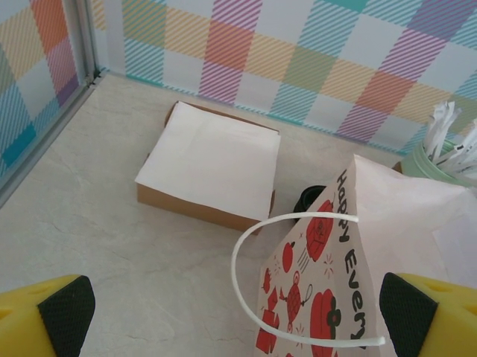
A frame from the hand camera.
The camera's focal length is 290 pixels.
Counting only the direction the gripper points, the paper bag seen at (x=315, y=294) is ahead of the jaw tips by 4.5 inches.
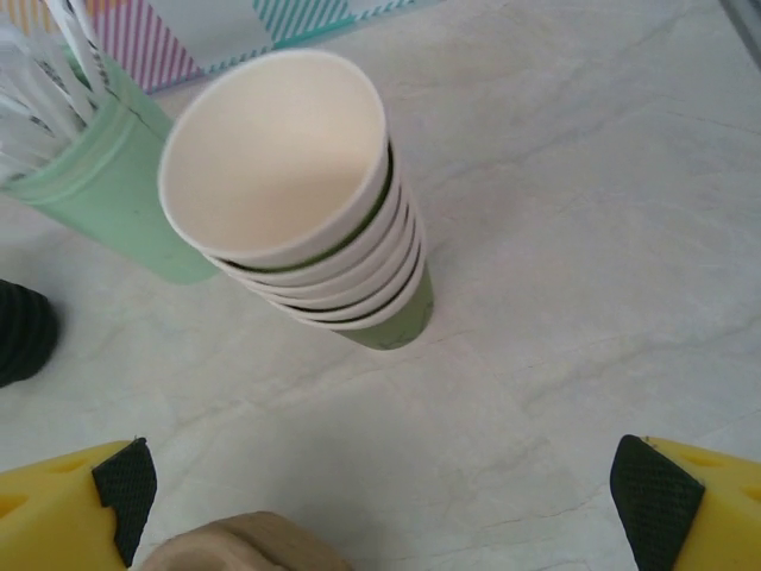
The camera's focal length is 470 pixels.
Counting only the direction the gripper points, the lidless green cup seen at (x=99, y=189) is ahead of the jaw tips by 8.2 inches.
